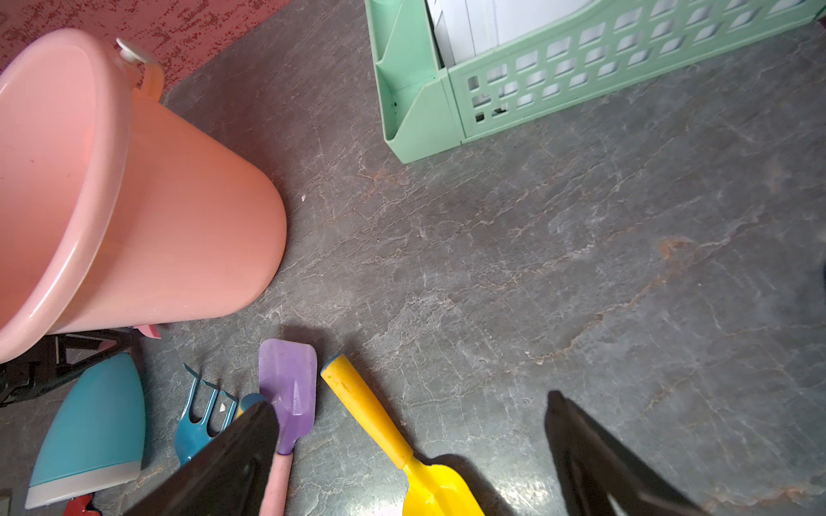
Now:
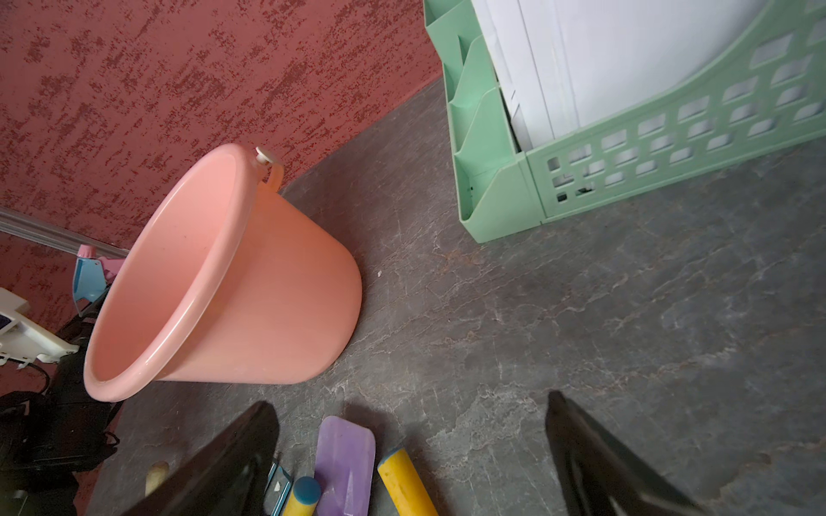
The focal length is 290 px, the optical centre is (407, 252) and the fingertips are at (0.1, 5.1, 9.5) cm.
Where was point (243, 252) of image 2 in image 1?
[131, 183]
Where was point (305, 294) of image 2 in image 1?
[221, 225]
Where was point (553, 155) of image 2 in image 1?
[473, 73]
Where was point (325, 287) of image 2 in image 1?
[243, 216]
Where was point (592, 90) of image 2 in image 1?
[511, 4]
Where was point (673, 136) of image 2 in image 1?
[574, 61]
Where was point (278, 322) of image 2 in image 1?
[193, 257]
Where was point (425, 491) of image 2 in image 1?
[364, 383]
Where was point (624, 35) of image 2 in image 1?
out of view
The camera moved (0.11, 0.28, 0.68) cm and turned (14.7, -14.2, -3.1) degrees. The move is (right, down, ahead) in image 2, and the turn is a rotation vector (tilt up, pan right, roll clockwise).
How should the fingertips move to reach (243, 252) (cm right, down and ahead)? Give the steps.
Match in image 1: (131, 183)
Lens distortion: small
With the camera's turn undone = (131, 183) rotated by (-14.7, 14.2, 3.1) degrees = (250, 254)
Shift in x = 250 - 243 = 7 px, too small to triangulate
Depth ≈ 20.9 cm
Right of the camera = (x - centre x) × depth / focal length = (243 - 407) × 20.9 / 290 = -11.8 cm
Down from the camera = (y - centre y) × depth / focal length = (252 - 252) × 20.9 / 290 = 0.0 cm
Offset = (right, down, depth) - fingertips = (-11.8, 0.0, 20.9) - (0.1, 5.1, 9.5) = (-11.9, -5.1, 11.4) cm
Between the fingers? no
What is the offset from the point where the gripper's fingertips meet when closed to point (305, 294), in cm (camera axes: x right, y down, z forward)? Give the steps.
Match in image 1: (221, 225)
Lens distortion: small
With the camera's turn undone = (221, 225) rotated by (-14.7, 14.2, 3.1) degrees = (309, 292)
Shift in x = 309 - 305 = 4 px, too small to triangulate
Depth ≈ 26.2 cm
Right of the camera ≈ -9.2 cm
Down from the camera ≈ 3.5 cm
Offset = (right, down, depth) - fingertips = (-9.2, 3.5, 26.2) - (0.1, 5.1, 9.5) = (-9.3, -1.6, 16.7) cm
Between the fingers? no
